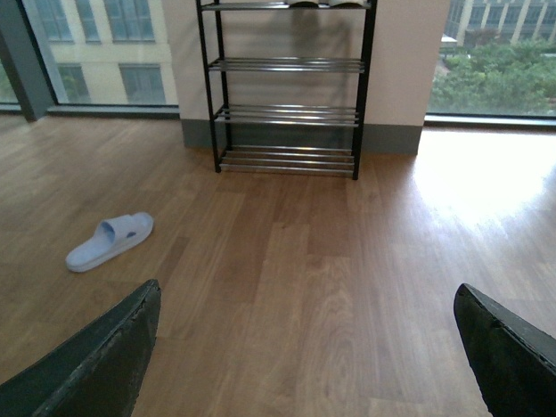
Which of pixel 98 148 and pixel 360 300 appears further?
pixel 98 148

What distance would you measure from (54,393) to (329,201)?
3.452 feet

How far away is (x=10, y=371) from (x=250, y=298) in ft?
1.47

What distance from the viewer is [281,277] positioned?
816 millimetres

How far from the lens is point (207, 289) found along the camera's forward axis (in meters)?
0.79

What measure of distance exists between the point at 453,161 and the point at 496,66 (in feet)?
1.78

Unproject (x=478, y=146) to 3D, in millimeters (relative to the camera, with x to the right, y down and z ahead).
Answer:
(822, -255, 1448)

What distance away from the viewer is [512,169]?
4.178 ft

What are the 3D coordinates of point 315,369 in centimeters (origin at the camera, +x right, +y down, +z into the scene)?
(6.7, 28.5, 62.3)

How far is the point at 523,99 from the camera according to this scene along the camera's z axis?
156.1 centimetres

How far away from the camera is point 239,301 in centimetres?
75.6

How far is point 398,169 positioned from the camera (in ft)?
4.18

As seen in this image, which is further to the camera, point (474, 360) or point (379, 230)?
point (379, 230)

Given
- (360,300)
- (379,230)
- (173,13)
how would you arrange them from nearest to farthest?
1. (360,300)
2. (379,230)
3. (173,13)

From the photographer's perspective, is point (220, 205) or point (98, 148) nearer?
point (220, 205)

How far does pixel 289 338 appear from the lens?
2.220ft

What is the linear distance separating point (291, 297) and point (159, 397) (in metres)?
0.32

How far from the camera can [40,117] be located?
1772 mm

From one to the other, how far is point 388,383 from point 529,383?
603 millimetres

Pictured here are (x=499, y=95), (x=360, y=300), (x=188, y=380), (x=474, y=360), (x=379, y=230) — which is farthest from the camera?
(x=499, y=95)

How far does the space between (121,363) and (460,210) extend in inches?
44.19

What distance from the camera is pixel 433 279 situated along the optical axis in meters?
0.80

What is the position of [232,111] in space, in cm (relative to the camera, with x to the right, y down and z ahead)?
(-17.5, -36.8, 135.5)
